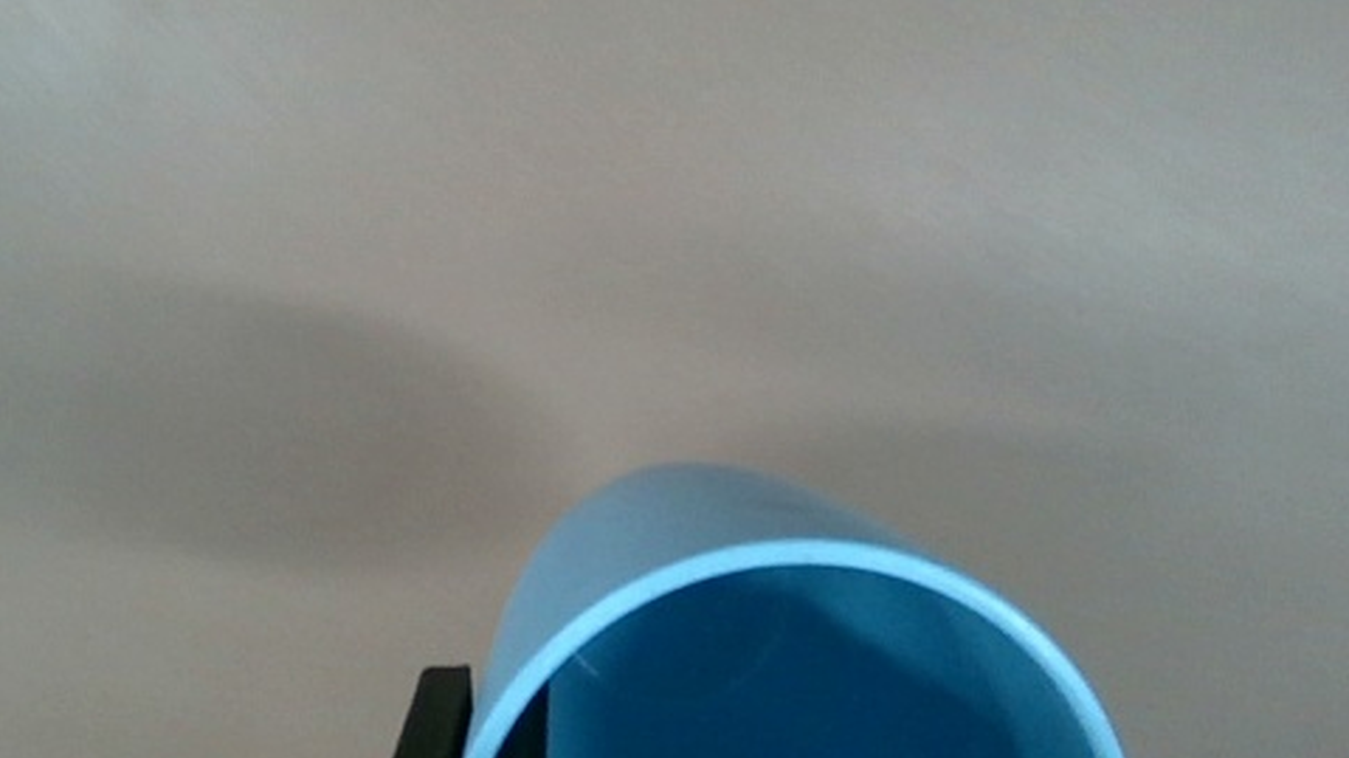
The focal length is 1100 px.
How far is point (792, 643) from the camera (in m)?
0.226
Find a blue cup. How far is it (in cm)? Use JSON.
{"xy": [742, 649], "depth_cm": 23.5}
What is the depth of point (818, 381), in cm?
30.4
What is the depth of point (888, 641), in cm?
19.5
